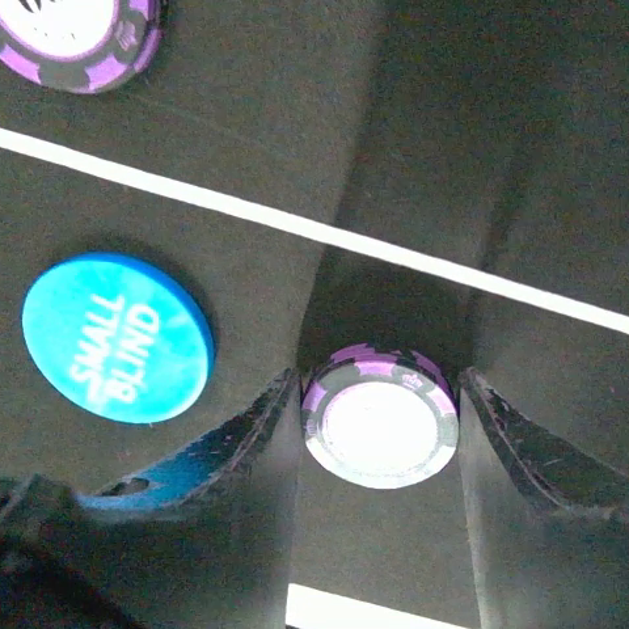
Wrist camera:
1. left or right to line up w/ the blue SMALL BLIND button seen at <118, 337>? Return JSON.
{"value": "left"}
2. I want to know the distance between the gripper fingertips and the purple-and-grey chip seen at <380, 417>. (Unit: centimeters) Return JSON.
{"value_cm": 1.3}
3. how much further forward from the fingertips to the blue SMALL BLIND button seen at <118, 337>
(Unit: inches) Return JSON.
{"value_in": 0.3}
